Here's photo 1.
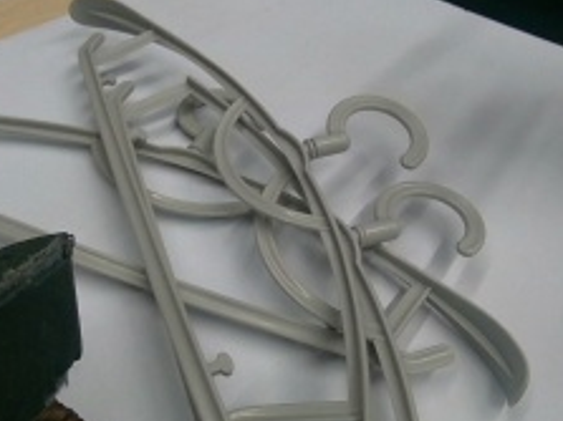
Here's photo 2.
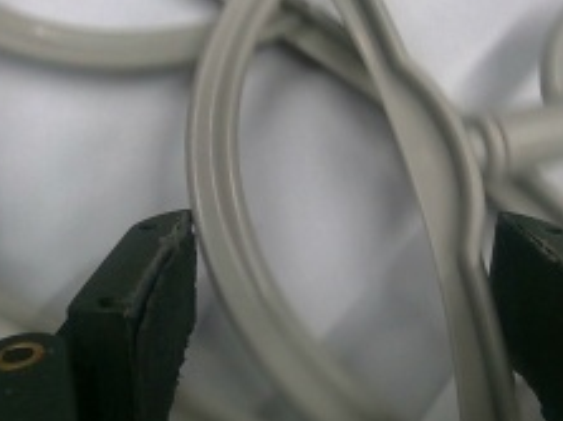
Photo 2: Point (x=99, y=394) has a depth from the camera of 2.6in.
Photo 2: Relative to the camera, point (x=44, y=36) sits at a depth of 5.5in.
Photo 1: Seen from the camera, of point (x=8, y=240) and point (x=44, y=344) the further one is point (x=8, y=240).
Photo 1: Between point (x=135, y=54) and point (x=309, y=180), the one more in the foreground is point (x=309, y=180).
